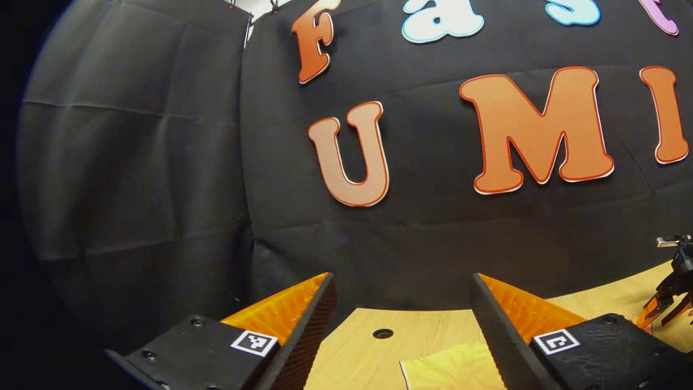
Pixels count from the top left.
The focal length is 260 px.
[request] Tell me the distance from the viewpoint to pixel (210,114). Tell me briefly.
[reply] Estimated at 97.6 cm.
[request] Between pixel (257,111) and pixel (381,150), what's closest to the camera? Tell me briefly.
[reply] Looks like pixel (381,150).
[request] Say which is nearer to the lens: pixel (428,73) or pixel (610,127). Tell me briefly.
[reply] pixel (610,127)
